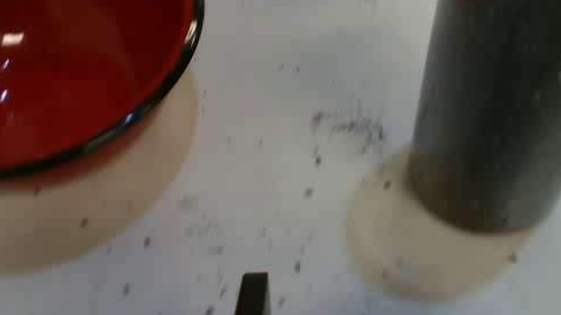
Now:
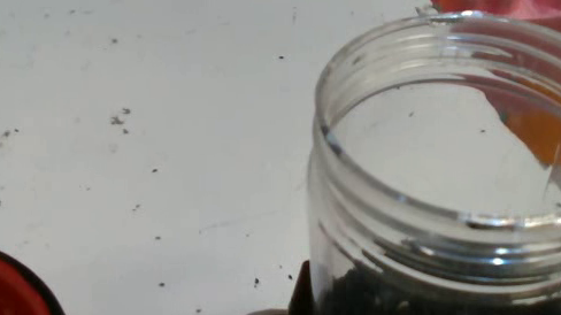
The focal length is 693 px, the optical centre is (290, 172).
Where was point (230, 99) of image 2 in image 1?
out of view
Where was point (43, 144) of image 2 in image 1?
out of view
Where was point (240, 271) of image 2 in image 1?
out of view
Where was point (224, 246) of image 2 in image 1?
out of view
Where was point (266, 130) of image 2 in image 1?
out of view
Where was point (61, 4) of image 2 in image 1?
out of view
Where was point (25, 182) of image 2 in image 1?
out of view
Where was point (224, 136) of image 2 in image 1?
out of view
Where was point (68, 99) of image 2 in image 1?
out of view
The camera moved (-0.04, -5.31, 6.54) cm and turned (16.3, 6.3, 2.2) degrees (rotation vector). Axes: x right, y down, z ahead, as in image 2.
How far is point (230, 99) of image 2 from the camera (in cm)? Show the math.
In image 1: out of view, so can't triangulate
Depth by eye ≈ 43.6 cm
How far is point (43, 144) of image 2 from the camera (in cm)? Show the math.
In image 1: out of view, so can't triangulate
Depth by eye ≈ 40.2 cm
